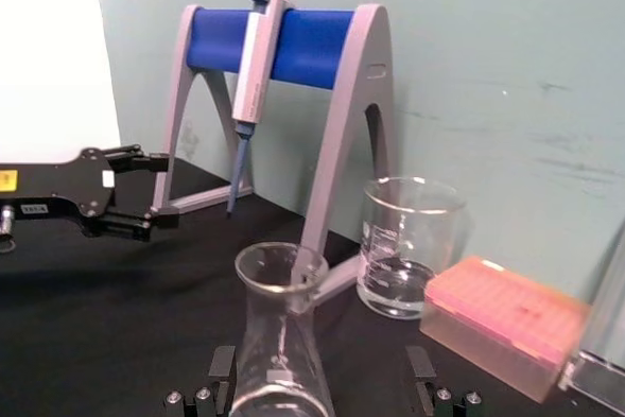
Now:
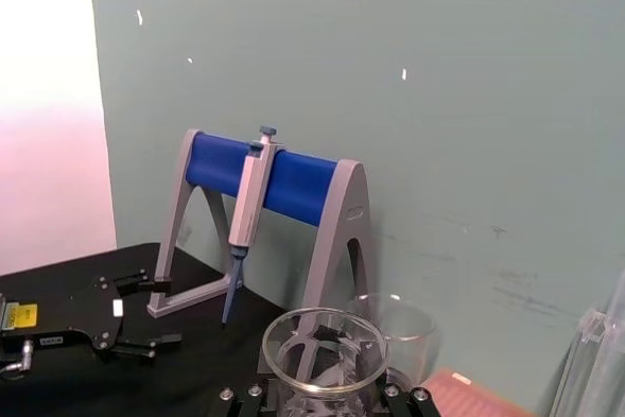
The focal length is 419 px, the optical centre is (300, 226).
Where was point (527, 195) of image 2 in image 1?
[589, 35]
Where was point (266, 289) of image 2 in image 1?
[277, 193]
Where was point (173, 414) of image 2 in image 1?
[176, 302]
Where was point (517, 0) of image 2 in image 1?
out of view
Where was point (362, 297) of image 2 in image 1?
[382, 180]
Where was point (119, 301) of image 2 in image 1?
[109, 173]
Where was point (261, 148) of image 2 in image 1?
[267, 1]
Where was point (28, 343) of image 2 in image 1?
[7, 208]
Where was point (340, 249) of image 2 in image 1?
[357, 116]
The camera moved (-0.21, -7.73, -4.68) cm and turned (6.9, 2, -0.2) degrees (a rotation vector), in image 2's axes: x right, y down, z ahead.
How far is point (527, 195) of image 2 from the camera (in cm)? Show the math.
In image 1: (589, 35)
Lens distortion: small
With the camera's turn undone = (589, 35) rotated by (-6.9, -2, 0.2) degrees = (556, 97)
Disparity in y = 97 - 195 = -98 px
Pixels from centre = 97 - 226 = -129 px
Depth = (focal length · move down - pixels from centre · move ahead) / disparity = (419 · (-7.73) - (-129) · (-4.68)) / (-98) = (-3238.87 - 603.72) / (-98) = -3842.59 / (-98) = 39.2 cm
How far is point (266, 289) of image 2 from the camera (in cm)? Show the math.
In image 1: (277, 193)
Lens distortion: small
With the camera's turn undone = (277, 193) rotated by (-6.9, -2, 0.2) degrees = (262, 243)
Disparity in y = 243 - 289 = -46 px
Pixels from centre = 243 - 226 = 17 px
Depth = (focal length · move down - pixels from centre · move ahead) / disparity = (419 · (-7.73) - 17 · (-4.68)) / (-46) = (-3238.87 - (-79.56)) / (-46) = -3159.31 / (-46) = 68.7 cm
